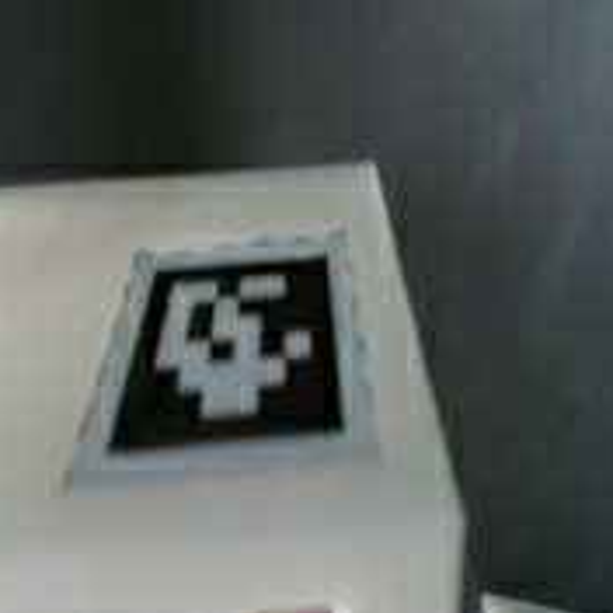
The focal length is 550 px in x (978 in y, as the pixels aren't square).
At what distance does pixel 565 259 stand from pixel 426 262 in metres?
0.037

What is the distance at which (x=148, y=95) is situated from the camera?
12.1cm

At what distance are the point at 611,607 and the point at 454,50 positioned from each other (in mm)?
122

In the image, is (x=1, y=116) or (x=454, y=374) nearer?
(x=1, y=116)

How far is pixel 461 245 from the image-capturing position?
14.0cm

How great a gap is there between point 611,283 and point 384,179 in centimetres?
6.6

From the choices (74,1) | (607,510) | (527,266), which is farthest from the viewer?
(607,510)

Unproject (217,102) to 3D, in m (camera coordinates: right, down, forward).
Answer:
(-0.020, -0.026, 0.123)

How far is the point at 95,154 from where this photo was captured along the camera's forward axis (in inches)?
4.87

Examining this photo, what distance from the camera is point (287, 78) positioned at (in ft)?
0.406

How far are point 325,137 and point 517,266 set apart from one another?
0.180ft

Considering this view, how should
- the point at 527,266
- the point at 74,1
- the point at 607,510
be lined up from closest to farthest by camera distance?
the point at 74,1 < the point at 527,266 < the point at 607,510

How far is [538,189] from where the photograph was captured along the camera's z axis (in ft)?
0.454

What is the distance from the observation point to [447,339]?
0.484ft

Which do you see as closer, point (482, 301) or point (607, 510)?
point (482, 301)

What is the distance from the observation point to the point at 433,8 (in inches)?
4.84

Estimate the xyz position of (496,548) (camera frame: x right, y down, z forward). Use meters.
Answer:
(0.058, 0.041, 0.170)

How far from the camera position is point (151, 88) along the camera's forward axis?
0.121 meters

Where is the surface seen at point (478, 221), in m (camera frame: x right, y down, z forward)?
(0.043, -0.012, 0.139)

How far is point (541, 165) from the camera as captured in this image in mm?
137

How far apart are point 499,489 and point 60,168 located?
12.8 centimetres

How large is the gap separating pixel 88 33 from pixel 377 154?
66mm

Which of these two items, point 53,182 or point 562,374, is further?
point 562,374
